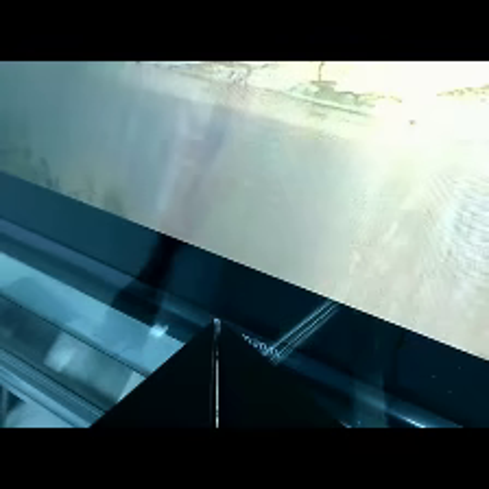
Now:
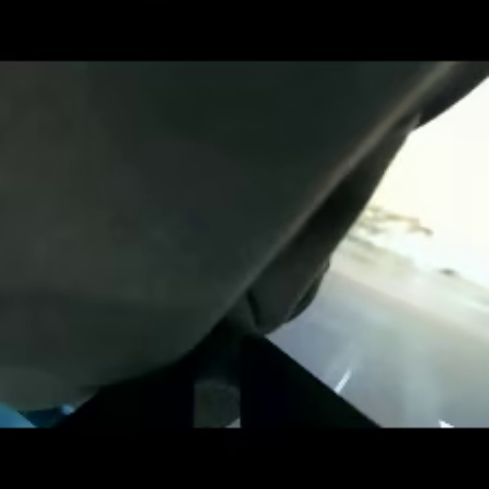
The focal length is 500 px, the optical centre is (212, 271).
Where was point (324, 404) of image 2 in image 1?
on the gripper
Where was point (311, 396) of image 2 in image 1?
on the gripper
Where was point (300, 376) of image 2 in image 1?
on the gripper
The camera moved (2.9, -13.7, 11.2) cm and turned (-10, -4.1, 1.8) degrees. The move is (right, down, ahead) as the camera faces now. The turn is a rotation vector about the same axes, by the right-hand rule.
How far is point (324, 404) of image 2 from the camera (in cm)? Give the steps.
Match in image 1: it moves with the camera, so can't triangulate
Depth by eye ~ 13.3 cm
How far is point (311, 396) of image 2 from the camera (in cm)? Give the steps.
Match in image 1: it moves with the camera, so can't triangulate
Depth by eye ~ 13.7 cm
